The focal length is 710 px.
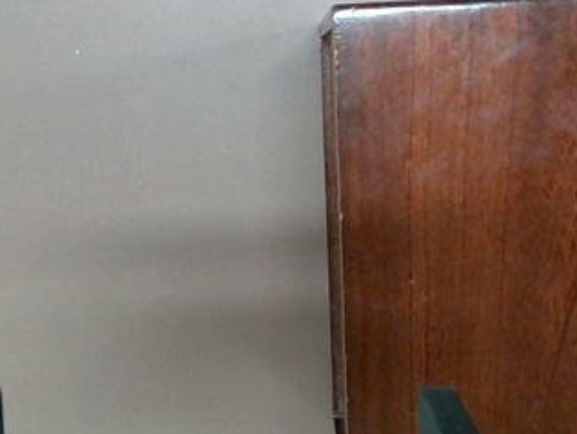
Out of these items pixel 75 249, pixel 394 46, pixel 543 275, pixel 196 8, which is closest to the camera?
pixel 394 46

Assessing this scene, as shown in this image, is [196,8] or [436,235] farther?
[196,8]

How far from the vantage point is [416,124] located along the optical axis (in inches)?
14.74

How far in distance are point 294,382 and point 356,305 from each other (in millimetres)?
256

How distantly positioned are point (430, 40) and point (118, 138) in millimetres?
310

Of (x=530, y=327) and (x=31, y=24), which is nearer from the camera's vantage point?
(x=530, y=327)

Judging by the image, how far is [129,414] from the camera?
25.09 inches

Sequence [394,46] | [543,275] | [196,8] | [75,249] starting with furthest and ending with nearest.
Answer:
[75,249]
[196,8]
[543,275]
[394,46]

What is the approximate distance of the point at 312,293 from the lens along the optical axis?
2.014 ft

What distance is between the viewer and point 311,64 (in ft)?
1.88

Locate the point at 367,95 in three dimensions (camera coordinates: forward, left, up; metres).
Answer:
(0.371, -0.041, 0.065)

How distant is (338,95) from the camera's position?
1.217ft

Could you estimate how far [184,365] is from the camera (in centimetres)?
62.8

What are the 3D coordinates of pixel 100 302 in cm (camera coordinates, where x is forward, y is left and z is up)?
(61.5, 16.4, -7.3)

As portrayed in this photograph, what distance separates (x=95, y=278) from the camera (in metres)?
0.61

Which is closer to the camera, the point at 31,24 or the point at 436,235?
the point at 436,235

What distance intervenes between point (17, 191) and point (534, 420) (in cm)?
43.2

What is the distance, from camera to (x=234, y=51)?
0.57 m

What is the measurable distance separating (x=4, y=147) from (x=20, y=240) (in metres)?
0.08

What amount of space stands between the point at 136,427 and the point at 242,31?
1.177 ft

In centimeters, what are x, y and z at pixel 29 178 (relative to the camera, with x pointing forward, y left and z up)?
(59.1, 22.1, 3.3)

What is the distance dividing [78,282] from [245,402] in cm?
17.9

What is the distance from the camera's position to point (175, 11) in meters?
0.56
